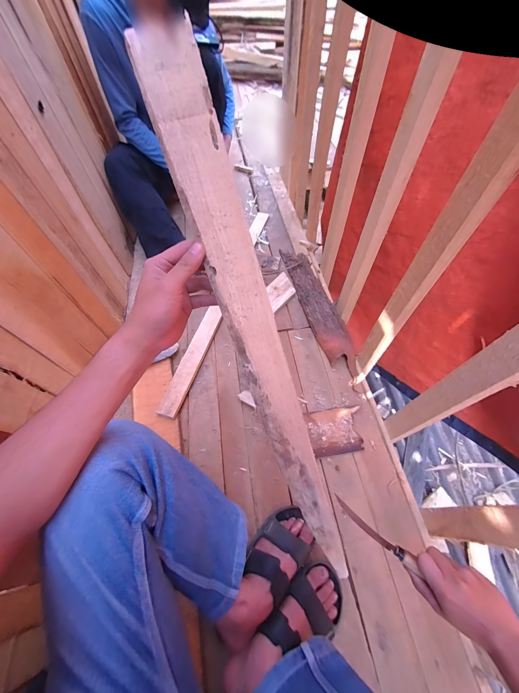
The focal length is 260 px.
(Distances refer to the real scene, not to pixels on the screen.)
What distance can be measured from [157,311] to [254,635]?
580 mm

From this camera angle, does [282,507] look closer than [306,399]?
Yes

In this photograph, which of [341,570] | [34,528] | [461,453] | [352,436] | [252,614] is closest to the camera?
[34,528]

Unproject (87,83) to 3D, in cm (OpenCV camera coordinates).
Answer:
(-60.4, -92.1, 92.0)

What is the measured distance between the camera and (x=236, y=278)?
0.299 meters

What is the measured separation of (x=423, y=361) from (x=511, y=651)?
0.896m

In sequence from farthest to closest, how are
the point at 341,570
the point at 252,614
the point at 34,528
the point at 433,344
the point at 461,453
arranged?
the point at 461,453 → the point at 433,344 → the point at 341,570 → the point at 252,614 → the point at 34,528

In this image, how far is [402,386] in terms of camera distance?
3.844ft

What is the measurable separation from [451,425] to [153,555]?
1127 millimetres

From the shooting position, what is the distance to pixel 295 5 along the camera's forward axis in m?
0.862

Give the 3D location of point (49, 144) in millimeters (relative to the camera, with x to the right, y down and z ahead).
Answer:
(-510, -489, 636)

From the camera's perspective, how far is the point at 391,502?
0.610 meters

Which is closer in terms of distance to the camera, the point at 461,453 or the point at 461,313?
the point at 461,313

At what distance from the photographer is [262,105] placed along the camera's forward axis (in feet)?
6.304

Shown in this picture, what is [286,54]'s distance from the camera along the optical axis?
988 millimetres

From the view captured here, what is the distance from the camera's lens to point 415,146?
1.544 ft

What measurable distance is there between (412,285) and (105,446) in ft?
1.844

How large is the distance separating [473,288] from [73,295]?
1.186 m

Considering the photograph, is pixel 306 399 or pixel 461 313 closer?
pixel 306 399

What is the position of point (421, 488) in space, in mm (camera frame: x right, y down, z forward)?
(617, 539, 999)

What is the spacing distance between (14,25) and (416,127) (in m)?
0.898

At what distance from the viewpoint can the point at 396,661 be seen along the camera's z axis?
18.85 inches

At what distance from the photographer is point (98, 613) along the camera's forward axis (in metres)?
0.283
